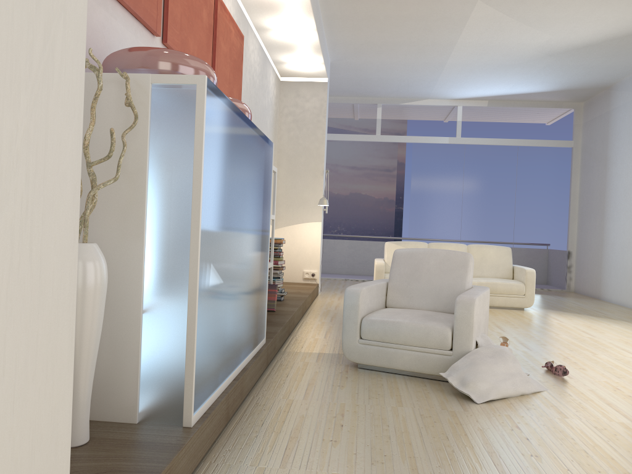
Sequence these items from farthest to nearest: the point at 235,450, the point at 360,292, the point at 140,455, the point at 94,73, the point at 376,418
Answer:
the point at 360,292, the point at 376,418, the point at 235,450, the point at 94,73, the point at 140,455

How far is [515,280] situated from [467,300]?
4.48 m

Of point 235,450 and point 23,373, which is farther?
point 235,450

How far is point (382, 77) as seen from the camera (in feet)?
30.3

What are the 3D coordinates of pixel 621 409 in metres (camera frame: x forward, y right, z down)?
(3.19, 1.78, 1.01)

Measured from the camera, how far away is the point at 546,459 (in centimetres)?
242

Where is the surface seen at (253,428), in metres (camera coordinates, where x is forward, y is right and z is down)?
(2.64, -0.30, 0.92)

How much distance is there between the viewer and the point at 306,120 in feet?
26.9

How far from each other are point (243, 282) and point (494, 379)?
5.35ft

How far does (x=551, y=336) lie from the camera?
18.1 ft

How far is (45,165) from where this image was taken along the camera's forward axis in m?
1.05

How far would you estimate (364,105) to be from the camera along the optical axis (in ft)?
35.9

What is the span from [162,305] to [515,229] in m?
9.43

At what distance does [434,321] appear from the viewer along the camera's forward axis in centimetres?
371

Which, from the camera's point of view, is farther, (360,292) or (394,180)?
(394,180)

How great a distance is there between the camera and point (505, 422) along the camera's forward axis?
2.88 metres

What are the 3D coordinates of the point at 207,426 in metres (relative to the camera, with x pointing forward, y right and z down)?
(2.30, -0.46, 0.79)

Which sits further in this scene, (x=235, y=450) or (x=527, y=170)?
(x=527, y=170)

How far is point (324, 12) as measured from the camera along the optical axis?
6.58 m

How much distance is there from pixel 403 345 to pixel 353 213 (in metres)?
13.1

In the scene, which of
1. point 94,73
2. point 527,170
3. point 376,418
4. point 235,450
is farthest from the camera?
point 527,170

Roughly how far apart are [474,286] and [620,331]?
2732 millimetres

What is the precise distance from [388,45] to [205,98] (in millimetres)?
6051
